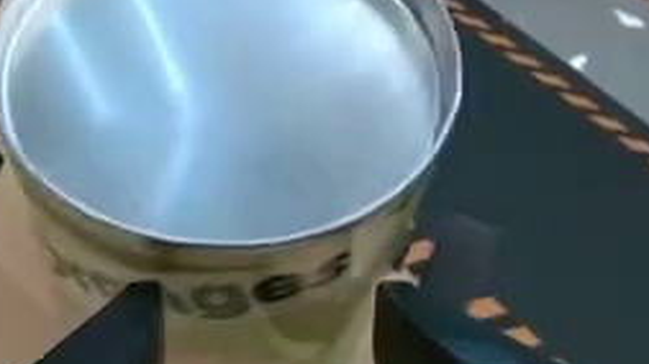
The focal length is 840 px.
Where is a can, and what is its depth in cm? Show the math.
Location: (221, 47)
Endpoints: (53, 263), (450, 19)
Span in pixels = sqrt((450 - 53)^2 + (263 - 19)^2) = 466 px
True span: about 7.0 cm
Depth = focal length * true span / span in pixels = 840 * 7.0 / 466 = 12.6 cm
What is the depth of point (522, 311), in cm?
127.9
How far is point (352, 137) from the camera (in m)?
0.119
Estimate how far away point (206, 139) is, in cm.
12.1
